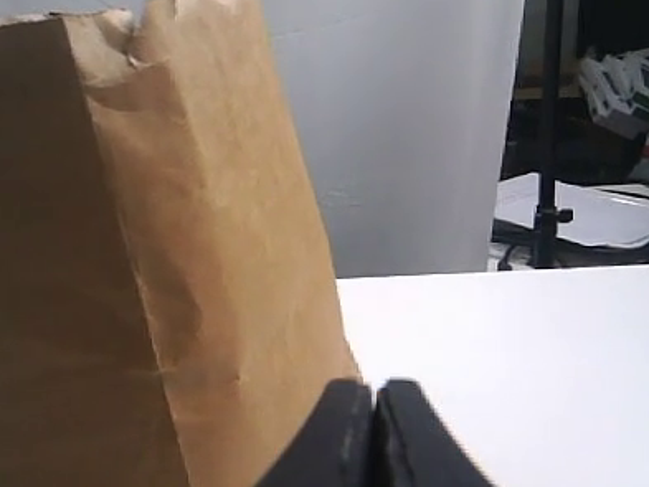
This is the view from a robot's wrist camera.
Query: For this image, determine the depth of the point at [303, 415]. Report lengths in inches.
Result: 13.8 in
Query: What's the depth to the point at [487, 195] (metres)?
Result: 0.965 m
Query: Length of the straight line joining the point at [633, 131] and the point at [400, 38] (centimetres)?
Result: 284.0 cm
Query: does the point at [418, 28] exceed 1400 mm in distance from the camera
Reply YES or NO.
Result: NO
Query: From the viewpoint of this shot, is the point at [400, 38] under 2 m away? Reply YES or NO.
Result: YES
